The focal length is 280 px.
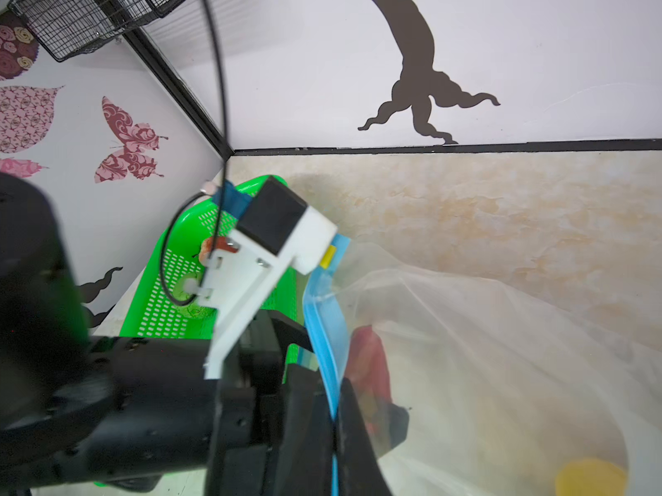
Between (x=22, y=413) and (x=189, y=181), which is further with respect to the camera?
(x=189, y=181)

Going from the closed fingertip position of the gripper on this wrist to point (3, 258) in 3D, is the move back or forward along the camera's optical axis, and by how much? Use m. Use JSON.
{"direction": "back", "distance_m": 0.021}

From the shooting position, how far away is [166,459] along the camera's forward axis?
0.127 m

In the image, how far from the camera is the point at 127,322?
16.37 inches

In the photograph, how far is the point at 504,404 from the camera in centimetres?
27.0

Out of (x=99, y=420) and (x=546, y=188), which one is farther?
(x=546, y=188)

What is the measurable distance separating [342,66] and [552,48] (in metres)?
0.309

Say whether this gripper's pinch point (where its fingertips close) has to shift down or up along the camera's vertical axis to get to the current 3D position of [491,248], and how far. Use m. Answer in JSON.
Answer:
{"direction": "up", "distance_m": 0.046}

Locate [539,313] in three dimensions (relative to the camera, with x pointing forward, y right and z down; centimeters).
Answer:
(29.6, 22.2, 6.4)

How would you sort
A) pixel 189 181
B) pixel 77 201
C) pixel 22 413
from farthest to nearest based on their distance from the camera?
pixel 189 181, pixel 77 201, pixel 22 413

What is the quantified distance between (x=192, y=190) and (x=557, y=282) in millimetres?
827

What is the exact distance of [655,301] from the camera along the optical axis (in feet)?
0.866

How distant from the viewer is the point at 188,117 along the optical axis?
0.745 m

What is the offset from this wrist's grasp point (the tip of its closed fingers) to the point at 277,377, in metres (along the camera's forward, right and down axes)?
(0.046, -0.027, 0.014)

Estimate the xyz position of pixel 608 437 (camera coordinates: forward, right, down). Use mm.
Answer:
(234, 228, 145)

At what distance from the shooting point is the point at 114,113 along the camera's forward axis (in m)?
0.622

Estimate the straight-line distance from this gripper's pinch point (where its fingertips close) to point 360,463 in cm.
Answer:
3.4

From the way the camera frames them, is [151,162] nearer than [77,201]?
No

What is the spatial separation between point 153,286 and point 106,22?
0.498 meters

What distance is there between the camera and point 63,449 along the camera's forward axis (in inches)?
4.47

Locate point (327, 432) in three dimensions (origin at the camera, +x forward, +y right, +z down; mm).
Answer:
(72, -1, 43)

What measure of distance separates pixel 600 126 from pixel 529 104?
0.097 metres

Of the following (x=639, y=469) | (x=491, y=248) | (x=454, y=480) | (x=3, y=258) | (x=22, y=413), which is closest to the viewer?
(x=3, y=258)

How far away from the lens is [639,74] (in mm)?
329

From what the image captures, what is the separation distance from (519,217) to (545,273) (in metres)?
0.080

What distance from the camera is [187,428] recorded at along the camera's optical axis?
128 millimetres

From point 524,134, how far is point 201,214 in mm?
569
